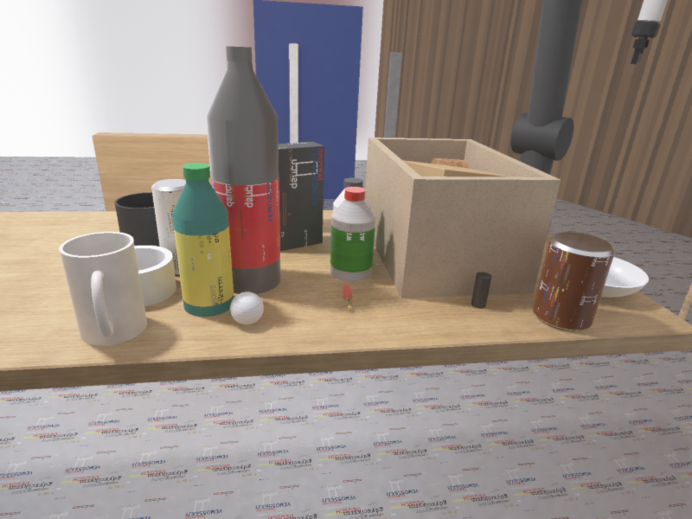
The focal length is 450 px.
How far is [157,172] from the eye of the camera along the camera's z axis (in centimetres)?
206.9

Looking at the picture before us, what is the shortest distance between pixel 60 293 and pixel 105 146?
163.6 centimetres

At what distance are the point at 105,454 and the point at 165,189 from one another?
1.08 m

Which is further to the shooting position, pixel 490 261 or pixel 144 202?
pixel 144 202

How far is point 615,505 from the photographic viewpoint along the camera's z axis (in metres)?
1.24

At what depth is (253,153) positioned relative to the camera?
1.798 ft

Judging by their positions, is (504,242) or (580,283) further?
(504,242)

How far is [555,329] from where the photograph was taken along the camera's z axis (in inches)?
22.64

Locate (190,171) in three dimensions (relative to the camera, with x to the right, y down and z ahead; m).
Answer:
(-0.175, -0.099, 0.509)

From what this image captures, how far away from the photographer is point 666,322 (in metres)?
0.60

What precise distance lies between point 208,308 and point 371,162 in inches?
15.91

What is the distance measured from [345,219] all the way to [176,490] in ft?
3.32

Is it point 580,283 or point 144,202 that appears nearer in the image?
point 580,283

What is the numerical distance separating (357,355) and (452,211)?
225mm

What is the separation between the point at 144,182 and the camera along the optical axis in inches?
81.88

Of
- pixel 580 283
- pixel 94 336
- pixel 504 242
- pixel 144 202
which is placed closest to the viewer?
pixel 94 336

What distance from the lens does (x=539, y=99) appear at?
78.3 cm

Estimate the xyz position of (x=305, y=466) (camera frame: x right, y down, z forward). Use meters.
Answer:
(-0.117, 0.603, 1.314)

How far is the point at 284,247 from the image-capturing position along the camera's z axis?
76.5cm

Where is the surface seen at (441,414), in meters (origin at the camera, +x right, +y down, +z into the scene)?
(0.324, 0.526, 1.528)

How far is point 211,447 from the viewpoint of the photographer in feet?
4.47

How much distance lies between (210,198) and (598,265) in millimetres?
461

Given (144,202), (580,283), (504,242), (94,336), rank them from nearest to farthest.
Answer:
(94,336)
(580,283)
(504,242)
(144,202)
